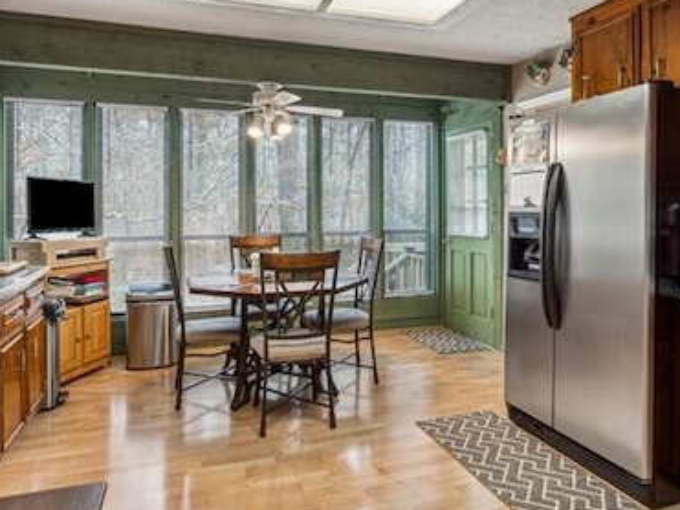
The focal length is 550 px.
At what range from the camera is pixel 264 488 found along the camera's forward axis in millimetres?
2595

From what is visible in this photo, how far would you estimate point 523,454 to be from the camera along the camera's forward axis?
115 inches

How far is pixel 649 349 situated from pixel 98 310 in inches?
146

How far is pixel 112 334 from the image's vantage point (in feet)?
15.8

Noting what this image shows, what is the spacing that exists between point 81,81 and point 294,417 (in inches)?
129

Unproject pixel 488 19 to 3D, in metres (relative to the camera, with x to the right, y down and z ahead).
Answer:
(0.95, -1.51, 3.42)

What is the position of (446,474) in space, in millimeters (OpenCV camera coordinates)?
(512, 1046, 2721)

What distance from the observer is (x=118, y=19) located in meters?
3.48

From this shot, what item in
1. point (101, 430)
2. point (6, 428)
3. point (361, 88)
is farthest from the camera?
point (361, 88)

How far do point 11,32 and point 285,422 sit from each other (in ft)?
9.66

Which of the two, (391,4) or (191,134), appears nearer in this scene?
(391,4)

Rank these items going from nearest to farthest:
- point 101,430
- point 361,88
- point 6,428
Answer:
point 6,428 < point 101,430 < point 361,88

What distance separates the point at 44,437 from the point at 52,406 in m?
0.46

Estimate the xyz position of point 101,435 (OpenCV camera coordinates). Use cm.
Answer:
(-133, 100, 318)

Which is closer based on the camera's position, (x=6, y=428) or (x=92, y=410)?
(x=6, y=428)

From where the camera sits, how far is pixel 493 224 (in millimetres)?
4987

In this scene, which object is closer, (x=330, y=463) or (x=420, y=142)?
(x=330, y=463)

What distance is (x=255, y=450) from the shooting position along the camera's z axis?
9.80ft

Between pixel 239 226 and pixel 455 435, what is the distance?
2.89 meters

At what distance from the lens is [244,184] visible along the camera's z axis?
5.16 m

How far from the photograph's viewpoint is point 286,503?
8.10ft

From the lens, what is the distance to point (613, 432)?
8.39ft

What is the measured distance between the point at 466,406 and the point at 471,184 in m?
2.47
